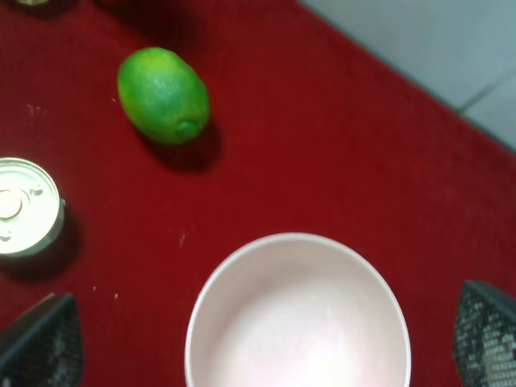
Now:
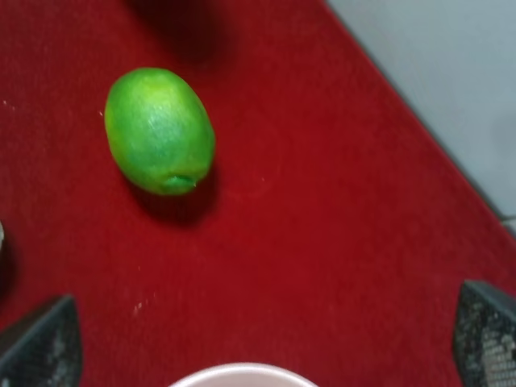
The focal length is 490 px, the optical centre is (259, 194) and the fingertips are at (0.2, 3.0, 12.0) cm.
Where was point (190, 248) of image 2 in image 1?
[210, 187]
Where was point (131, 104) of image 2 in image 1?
[137, 74]
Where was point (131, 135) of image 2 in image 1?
[143, 97]
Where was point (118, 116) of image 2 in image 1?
[129, 86]
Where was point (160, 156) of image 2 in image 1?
[170, 106]
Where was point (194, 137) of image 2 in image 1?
[192, 87]
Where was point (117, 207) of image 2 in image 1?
[143, 166]
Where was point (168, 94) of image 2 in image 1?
[163, 60]
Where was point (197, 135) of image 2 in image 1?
[193, 85]
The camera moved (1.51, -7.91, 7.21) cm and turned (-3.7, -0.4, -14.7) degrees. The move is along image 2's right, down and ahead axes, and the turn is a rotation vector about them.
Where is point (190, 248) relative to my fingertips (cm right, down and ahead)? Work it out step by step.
Match in image 1: (210, 187)
Lens distortion: small
With the camera's turn undone = (210, 187) rotated by (3.7, 0.4, 14.7) degrees = (221, 144)
Parallax in y = 144 − 248 = -104 px
Pixels from centre = 144 − 194 = -50 px
Depth = (focal length × move down − pixels from centre × move ahead) ÷ parallax = (490 × (-7.91) − (-50) × 7.21) ÷ (-104) = (-3875.9 − (-360.5)) ÷ (-104) = -3515.4 ÷ (-104) = 33.8 cm
Right of the camera = (x − centre x) × depth ÷ focal length = (190 − 259) × 33.8 ÷ 490 = -4.8 cm
Down from the camera = (y − centre y) × depth ÷ focal length = (248 − 194) × 33.8 ÷ 490 = 3.7 cm
Offset = (right, down, depth) − fingertips = (-4.8, 3.7, 33.8) − (0.2, 3.0, 12.0) = (-5.0, 0.7, 21.8) cm
Would the fingertips close on that exact spot? no
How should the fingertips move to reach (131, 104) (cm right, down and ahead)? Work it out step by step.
Match in image 1: (137, 74)
Lens distortion: small
With the camera's turn undone = (137, 74) rotated by (3.7, 0.4, 14.7) degrees = (177, 13)
Parallax in y = 13 − 104 = -91 px
Pixels from centre = 13 − 194 = -181 px
Depth = (focal length × move down − pixels from centre × move ahead) ÷ parallax = (490 × (-7.91) − (-181) × 7.21) ÷ (-91) = (-3875.9 − (-1305.01)) ÷ (-91) = -2570.89 ÷ (-91) = 28.3 cm
Right of the camera = (x − centre x) × depth ÷ focal length = (131 − 259) × 28.3 ÷ 490 = -7.4 cm
Down from the camera = (y − centre y) × depth ÷ focal length = (104 − 194) × 28.3 ÷ 490 = -5.2 cm
Offset = (right, down, depth) − fingertips = (-7.4, -5.2, 28.3) − (0.2, 3.0, 12.0) = (-7.6, -8.2, 16.3) cm
Would the fingertips close on that exact spot? no
